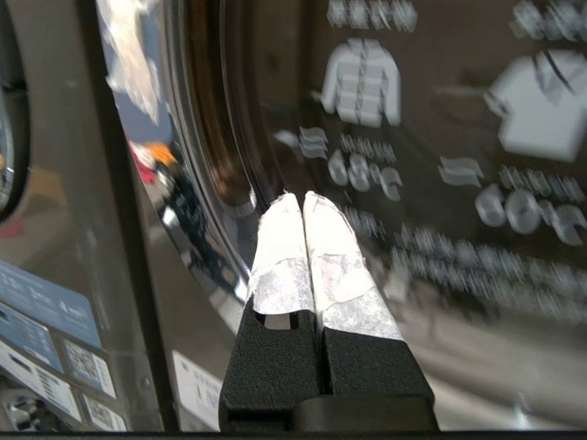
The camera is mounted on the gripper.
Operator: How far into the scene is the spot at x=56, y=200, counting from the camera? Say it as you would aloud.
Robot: forty-four centimetres
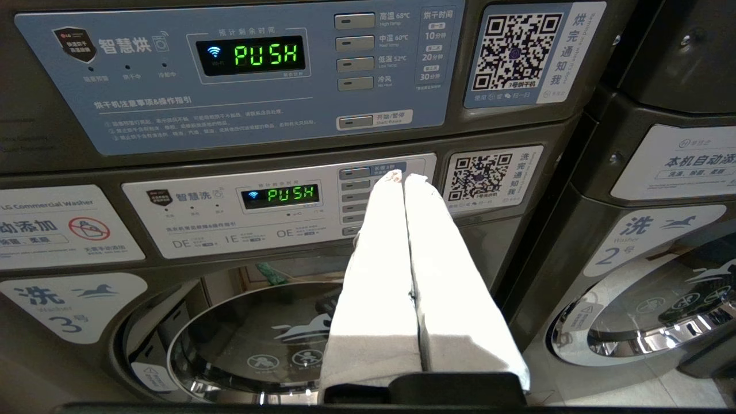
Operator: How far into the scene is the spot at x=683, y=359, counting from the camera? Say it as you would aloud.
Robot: one hundred five centimetres
